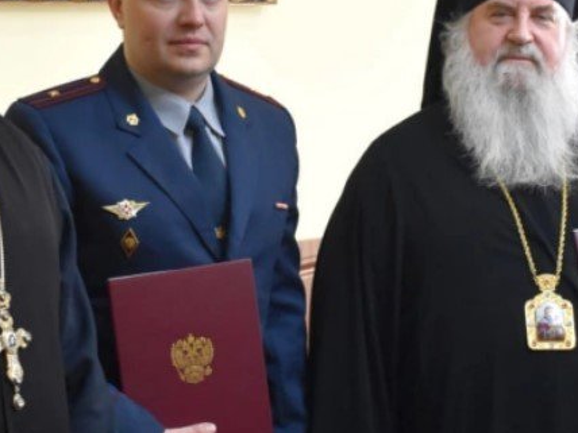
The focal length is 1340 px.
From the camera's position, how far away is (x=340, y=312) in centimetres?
255

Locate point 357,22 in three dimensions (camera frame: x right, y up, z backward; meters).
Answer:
(0.23, 0.67, -4.58)

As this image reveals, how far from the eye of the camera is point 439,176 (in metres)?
2.62

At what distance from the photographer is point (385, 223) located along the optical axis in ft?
8.52

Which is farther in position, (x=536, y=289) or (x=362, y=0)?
(x=362, y=0)

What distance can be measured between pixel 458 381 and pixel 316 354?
274mm

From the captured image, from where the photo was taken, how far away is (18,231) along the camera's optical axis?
2.08 metres

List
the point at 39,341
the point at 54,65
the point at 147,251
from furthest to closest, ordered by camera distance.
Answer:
1. the point at 54,65
2. the point at 147,251
3. the point at 39,341

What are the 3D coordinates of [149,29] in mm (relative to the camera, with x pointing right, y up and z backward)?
(-256, 346, -2491)

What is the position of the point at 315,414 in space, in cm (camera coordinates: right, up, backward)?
(5, -37, -253)

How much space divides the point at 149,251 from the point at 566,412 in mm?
820

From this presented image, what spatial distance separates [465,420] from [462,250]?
319 mm

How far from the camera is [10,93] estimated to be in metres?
4.02

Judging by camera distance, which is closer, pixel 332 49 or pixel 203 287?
pixel 203 287

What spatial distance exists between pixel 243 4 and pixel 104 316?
2080mm

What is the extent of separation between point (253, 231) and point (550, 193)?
1.92 ft

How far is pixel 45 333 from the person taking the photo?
2.09m

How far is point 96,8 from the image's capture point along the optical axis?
13.5 ft

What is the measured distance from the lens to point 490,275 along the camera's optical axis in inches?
98.7

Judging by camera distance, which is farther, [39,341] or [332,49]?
[332,49]

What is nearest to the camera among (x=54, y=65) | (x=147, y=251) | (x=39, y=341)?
(x=39, y=341)

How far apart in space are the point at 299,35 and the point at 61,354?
2.47 metres

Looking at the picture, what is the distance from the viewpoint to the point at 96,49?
13.6ft
